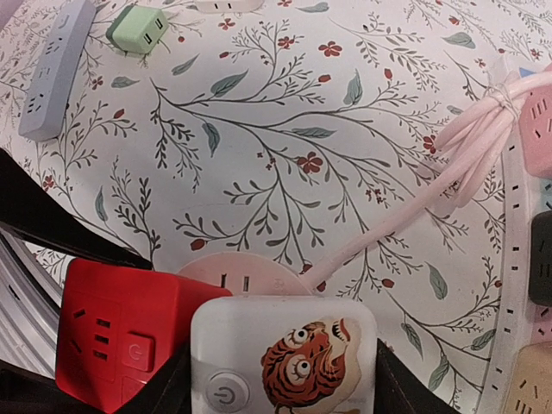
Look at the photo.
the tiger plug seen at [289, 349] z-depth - 7.4 cm
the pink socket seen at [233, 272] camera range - 14.9 cm
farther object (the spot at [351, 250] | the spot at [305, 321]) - The spot at [351, 250]
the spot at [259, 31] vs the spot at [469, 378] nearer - The spot at [469, 378]
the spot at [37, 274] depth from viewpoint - 20.2 cm
